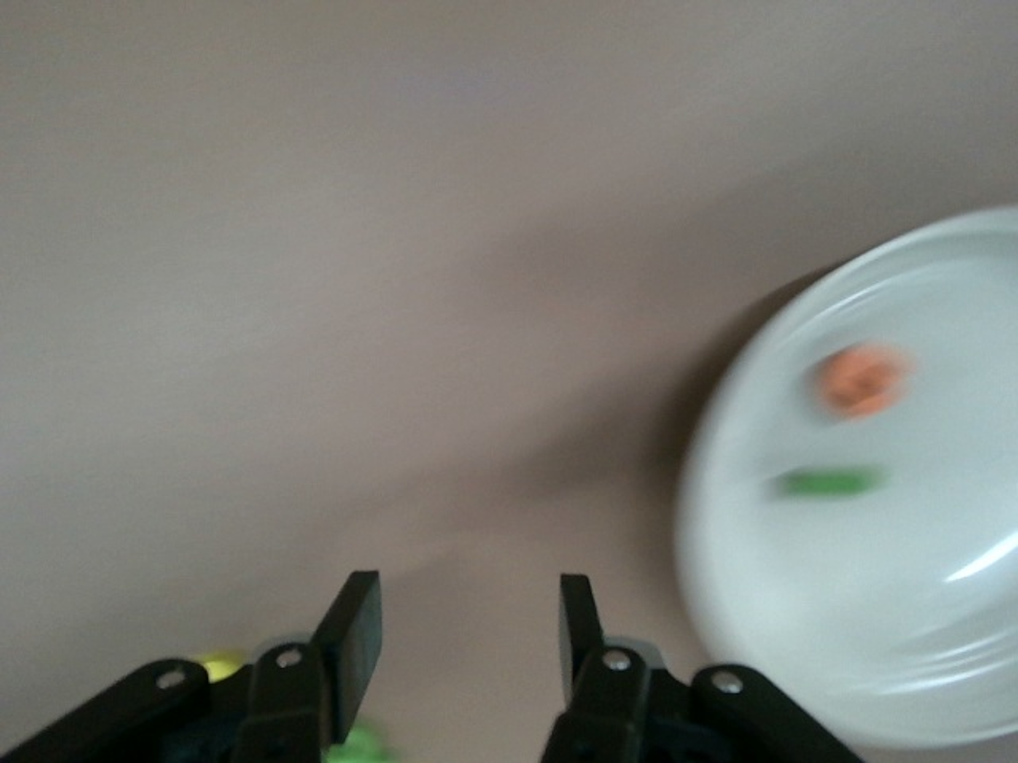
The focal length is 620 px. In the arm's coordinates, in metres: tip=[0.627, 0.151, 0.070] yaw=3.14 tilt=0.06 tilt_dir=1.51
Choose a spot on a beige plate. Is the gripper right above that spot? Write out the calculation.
Beige plate: at (956, 636)
Where the gripper would land: (483, 504)
Error right in the image ≈ 0.191 m
Error up in the image ≈ -0.059 m
Image right, in the arm's axes = (cos(yaw), sin(yaw)) = (cos(3.14), sin(3.14)) = (-1.000, 0.002)
Image up, in the arm's axes = (-sin(yaw), cos(yaw)) = (-0.002, -1.000)
Move = error right · image right + error up · image up = 0.191 · (-1.000, 0.002) + (-0.059) · (-0.002, -1.000) = (-0.191, 0.059) m
Goal = tip + move = (0.627, 0.151) + (-0.191, 0.059) = (0.436, 0.210) m
Distance to move = √((-0.191)² + 0.059²) = 0.200 m
Lined up (within 0.02 m)? 0.200 ≥ 0.02, so no
